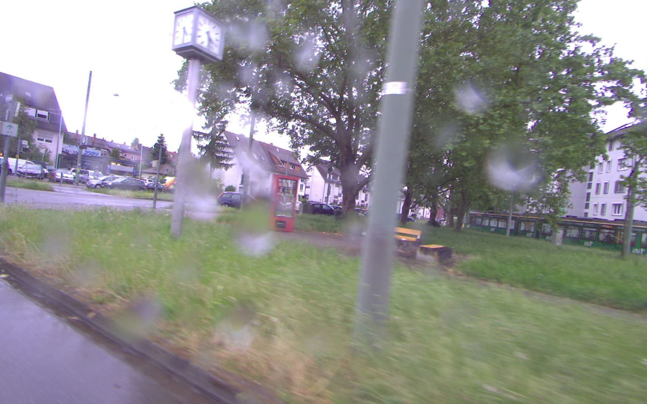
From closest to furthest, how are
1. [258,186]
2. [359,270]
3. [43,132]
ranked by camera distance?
1. [359,270]
2. [43,132]
3. [258,186]

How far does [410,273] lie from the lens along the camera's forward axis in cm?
616

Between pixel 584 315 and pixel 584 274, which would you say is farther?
pixel 584 274

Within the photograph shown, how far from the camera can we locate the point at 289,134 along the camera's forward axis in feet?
80.3

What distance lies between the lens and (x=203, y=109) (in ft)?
55.3

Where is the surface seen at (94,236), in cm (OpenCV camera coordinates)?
(-413, 60, 647)

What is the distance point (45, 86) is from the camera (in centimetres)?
5730

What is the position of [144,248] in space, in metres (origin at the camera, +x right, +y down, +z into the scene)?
(-3.22, 0.81, 6.43)

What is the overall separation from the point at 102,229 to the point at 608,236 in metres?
40.0

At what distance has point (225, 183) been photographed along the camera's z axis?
208 ft

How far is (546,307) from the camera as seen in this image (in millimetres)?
5046

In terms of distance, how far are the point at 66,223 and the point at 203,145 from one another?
1960 inches

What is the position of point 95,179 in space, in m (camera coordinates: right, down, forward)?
(-25.75, -2.40, 40.59)

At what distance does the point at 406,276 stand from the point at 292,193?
9.25 meters

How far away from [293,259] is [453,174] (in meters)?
23.8

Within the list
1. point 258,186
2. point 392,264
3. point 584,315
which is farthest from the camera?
point 258,186

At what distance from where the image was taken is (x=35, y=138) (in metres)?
51.9

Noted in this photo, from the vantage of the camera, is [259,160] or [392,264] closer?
[392,264]

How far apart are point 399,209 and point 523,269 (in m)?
7.86

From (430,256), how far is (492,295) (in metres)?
5.25

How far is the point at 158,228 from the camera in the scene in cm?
836

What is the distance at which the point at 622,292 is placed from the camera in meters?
7.97
